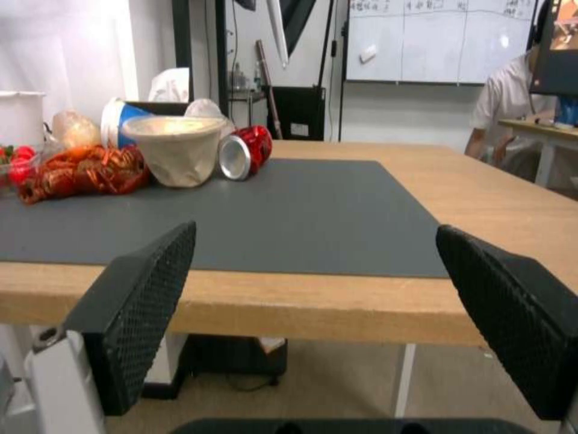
Give me the range from the camera to the point at 532,105. Measure in centimetres. -> 152.9 cm.
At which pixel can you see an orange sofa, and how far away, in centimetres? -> Not in frame.
Is there a tipped red can in view? Yes or no? -> Yes.
How far from the paper bowl at 174,150 is the point at 321,276? Measure in centimetres. -> 24.5 cm.
